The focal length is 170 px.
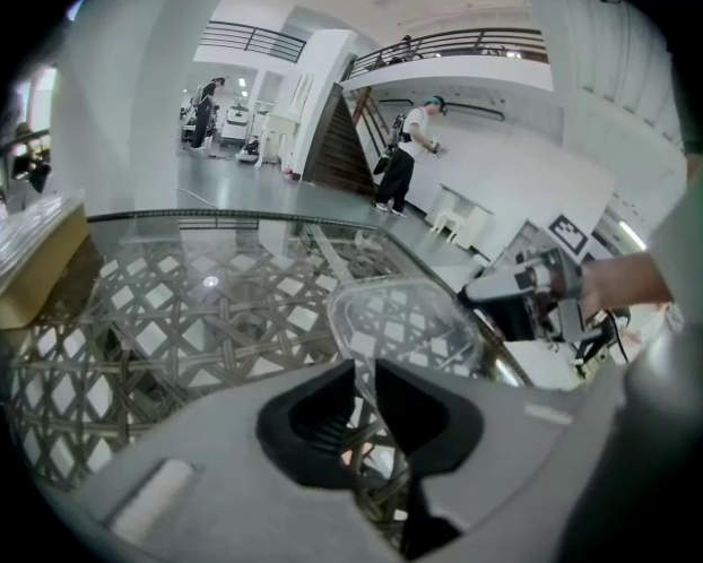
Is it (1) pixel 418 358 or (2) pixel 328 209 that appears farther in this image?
(2) pixel 328 209

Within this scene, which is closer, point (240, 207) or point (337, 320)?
point (337, 320)

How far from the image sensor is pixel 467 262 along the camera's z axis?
6.380ft

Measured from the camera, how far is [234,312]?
4.86 inches

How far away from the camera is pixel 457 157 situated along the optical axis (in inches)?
97.01

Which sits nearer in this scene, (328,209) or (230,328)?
(230,328)

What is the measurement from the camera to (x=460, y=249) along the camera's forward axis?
7.814 ft

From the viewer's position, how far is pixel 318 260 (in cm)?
21.5

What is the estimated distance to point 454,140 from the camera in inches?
93.90

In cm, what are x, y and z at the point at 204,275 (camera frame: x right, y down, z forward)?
(-14.0, -0.5, 13.4)

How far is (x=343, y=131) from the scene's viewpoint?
263.8 cm

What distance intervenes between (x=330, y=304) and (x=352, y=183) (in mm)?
2761

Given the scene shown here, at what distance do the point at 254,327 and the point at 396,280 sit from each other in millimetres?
187

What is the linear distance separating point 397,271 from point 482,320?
0.15 m

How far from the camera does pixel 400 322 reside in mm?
184

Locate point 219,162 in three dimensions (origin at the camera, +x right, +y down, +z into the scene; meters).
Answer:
(-1.706, -1.513, 1.615)

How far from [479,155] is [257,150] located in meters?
3.72
